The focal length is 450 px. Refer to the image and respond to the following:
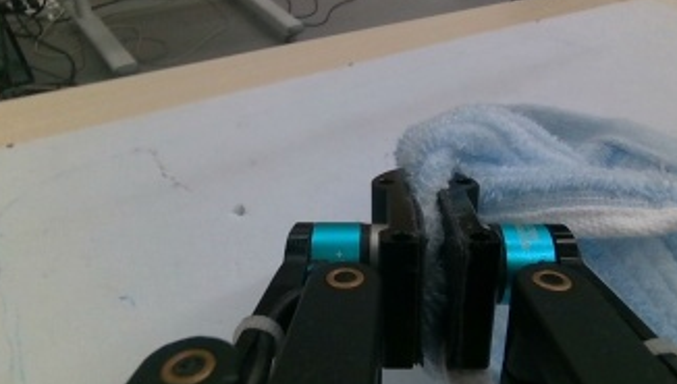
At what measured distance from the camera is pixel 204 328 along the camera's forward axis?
0.171m

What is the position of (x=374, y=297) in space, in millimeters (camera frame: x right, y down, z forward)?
(6, 16, 67)

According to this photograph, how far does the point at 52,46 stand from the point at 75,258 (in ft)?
5.308

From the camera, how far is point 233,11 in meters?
1.793

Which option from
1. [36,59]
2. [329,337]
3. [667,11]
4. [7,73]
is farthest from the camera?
[36,59]

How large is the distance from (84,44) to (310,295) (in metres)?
1.741

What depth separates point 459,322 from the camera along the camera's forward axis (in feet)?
0.268

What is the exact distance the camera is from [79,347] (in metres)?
0.165

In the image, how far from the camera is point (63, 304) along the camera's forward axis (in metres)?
0.176

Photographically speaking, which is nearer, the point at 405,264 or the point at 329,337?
the point at 329,337

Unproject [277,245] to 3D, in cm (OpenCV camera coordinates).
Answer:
(-2.6, 2.4, 20.0)

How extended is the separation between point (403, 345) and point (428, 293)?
0.038 feet

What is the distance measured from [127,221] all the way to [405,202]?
0.504 ft

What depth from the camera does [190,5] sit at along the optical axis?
180.4 cm

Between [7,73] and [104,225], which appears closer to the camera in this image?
[104,225]

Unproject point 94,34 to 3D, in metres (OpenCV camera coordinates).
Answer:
(-0.772, -0.502, 1.488)

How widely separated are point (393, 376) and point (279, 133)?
0.479ft

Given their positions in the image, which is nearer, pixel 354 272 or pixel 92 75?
pixel 354 272

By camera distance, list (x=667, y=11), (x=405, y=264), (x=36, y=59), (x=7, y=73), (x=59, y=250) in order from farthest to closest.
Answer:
(x=36, y=59) → (x=7, y=73) → (x=667, y=11) → (x=59, y=250) → (x=405, y=264)

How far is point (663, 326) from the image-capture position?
150mm

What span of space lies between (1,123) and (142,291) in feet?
0.464

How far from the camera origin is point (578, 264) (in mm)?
77

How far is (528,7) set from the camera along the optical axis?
452mm
